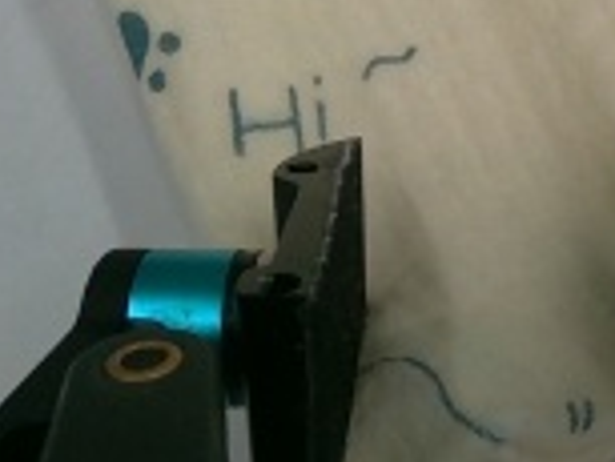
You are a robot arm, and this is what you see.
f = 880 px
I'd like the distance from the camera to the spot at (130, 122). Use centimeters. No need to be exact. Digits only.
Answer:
13
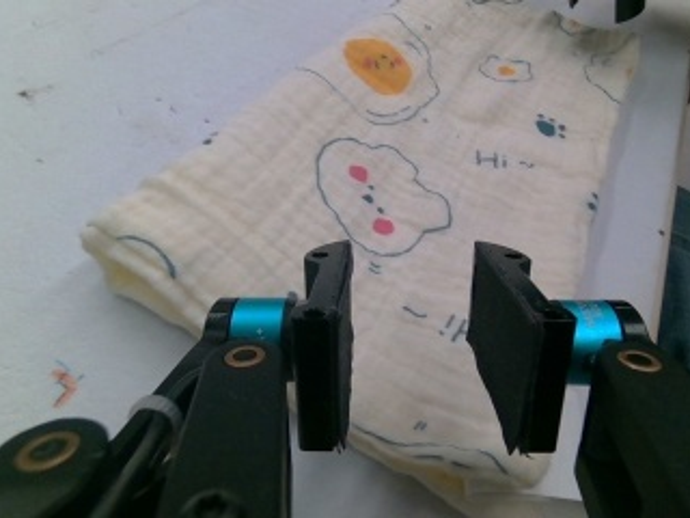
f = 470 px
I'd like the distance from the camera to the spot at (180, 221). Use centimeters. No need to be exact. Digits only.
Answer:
15
